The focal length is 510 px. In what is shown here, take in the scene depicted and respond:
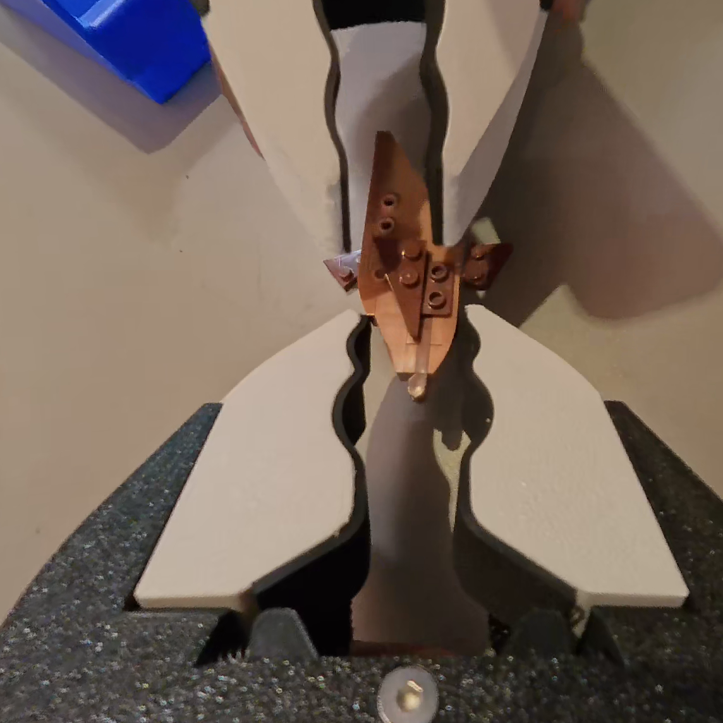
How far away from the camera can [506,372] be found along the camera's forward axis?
0.099m

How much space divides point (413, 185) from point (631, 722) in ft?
0.453

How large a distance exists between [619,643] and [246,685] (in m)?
0.041

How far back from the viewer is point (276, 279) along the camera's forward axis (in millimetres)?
202

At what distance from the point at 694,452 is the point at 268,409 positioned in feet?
0.367

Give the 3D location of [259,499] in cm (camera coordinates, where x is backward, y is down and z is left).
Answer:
(-7.8, 2.0, 1.4)

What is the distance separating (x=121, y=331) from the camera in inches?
8.70

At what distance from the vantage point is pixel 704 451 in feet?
0.417

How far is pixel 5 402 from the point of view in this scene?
0.229m

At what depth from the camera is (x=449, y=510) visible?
0.480 feet

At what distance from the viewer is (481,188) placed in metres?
0.123

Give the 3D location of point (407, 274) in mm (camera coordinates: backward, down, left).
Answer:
(-136, -24, -13)

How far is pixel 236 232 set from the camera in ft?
0.721

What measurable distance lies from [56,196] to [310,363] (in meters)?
0.234

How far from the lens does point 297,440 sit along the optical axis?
0.088 metres

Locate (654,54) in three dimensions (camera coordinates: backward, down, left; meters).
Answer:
(-0.178, -0.116, -0.111)
